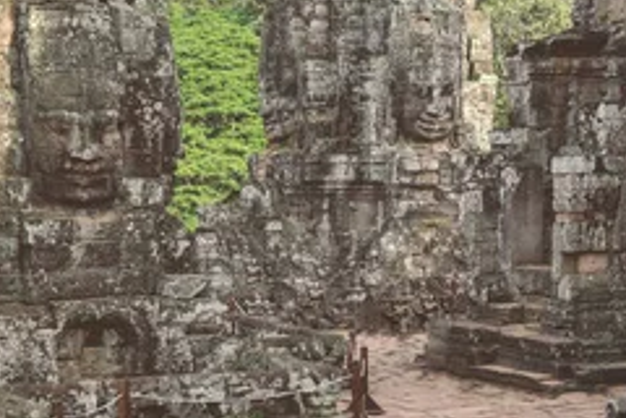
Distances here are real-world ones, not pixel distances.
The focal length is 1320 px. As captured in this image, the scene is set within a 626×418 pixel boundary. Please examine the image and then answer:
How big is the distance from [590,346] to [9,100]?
265 inches

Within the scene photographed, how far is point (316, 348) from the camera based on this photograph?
12982 millimetres

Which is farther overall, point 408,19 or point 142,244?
point 408,19

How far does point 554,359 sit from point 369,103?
7816 millimetres

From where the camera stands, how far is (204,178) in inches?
1173

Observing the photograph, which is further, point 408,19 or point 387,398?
point 408,19

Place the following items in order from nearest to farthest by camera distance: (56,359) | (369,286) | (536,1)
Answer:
(56,359) < (369,286) < (536,1)

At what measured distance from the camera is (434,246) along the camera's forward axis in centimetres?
2109

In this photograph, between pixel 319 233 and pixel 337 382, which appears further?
pixel 319 233

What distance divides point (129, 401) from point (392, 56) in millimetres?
12002

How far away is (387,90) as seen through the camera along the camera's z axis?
21.2m

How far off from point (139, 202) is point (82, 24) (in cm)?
159

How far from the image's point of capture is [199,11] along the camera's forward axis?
35287 mm

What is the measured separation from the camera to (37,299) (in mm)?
10939

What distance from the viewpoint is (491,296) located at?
16.9m

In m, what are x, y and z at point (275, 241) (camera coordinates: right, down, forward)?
(-0.59, 0.52, 20.76)

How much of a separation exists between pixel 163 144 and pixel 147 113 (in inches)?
12.4

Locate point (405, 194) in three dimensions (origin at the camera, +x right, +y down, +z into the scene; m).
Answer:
(1.49, -0.23, 21.11)

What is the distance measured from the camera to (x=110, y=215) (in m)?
11.4

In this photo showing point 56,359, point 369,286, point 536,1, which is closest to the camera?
point 56,359

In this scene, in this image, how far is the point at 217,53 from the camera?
106 ft

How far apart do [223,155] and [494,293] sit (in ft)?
47.6

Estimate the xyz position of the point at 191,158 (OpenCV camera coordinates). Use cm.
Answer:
(-274, -115, 2998)
